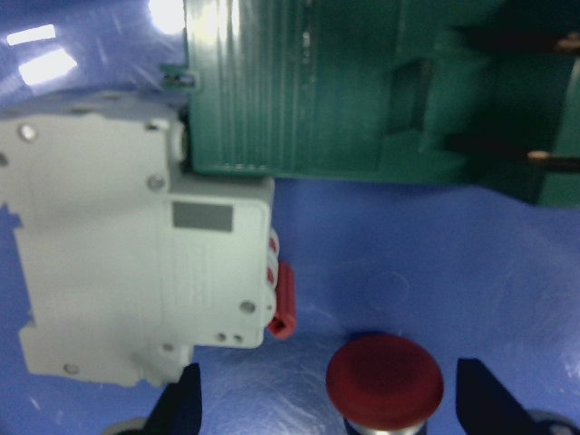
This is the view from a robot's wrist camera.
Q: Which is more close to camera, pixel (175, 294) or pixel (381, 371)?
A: pixel (175, 294)
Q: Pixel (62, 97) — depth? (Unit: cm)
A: 11.0 centimeters
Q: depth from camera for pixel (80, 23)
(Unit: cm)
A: 11.2 centimeters
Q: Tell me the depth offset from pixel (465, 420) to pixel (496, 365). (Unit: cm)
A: 2.7 centimeters
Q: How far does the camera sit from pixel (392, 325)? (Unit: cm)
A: 15.7 centimeters
